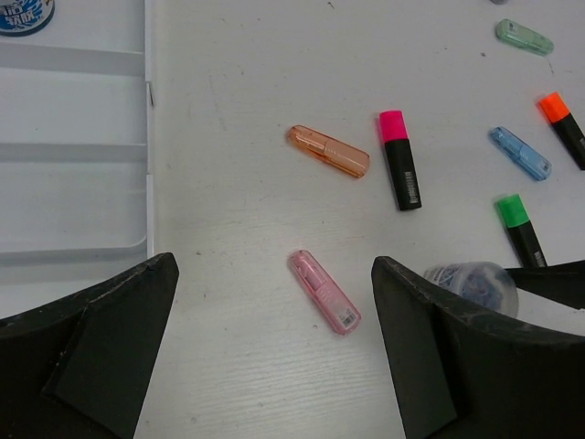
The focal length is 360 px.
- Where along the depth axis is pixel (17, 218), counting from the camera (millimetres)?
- About 272 mm from the camera.
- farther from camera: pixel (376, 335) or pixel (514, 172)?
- That's pixel (514, 172).
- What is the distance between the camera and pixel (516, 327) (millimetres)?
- Its depth is about 74 mm.
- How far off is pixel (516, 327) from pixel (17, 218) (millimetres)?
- ~323 mm
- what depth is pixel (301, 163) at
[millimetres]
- I'd say 349 mm.
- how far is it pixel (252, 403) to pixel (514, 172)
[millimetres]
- About 384 mm, straight-line.
